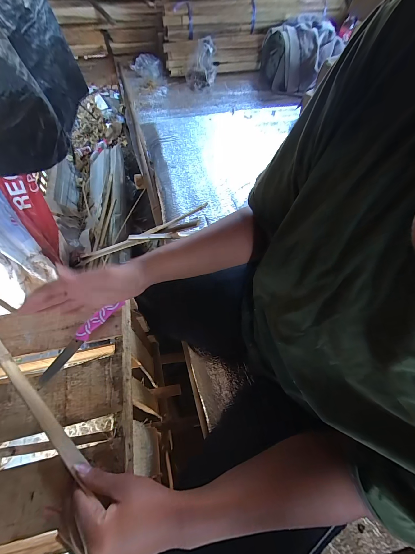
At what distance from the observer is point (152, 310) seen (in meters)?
0.569

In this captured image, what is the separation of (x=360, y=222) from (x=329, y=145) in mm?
81

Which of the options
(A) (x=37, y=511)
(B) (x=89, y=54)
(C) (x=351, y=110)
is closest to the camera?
(C) (x=351, y=110)

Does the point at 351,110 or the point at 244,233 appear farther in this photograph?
the point at 244,233

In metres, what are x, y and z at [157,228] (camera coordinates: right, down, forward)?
(-0.159, -0.155, 0.783)

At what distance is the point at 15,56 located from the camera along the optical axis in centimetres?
64.1

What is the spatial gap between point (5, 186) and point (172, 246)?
85.3 centimetres

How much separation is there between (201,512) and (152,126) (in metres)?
1.268

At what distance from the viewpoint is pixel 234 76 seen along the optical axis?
1.349 metres

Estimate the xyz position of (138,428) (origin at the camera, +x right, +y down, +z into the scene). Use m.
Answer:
(-0.124, 0.272, 0.438)

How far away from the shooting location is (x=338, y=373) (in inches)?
11.73

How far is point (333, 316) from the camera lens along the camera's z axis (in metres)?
0.269

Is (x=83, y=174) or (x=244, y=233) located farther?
(x=83, y=174)

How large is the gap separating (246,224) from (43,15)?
4.287 ft

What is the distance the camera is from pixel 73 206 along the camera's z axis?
1.617m

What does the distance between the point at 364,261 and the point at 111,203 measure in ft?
4.758

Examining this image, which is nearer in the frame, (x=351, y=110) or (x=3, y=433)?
(x=351, y=110)

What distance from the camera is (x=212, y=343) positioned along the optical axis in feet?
1.921

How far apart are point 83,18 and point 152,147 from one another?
107.8 centimetres

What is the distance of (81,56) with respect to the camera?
1449 millimetres

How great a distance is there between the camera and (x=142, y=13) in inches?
57.56

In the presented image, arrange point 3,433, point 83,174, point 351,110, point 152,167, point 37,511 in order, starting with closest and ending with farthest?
point 351,110 → point 37,511 → point 3,433 → point 152,167 → point 83,174

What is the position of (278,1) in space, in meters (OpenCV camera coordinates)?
(0.389, -1.510, 1.340)
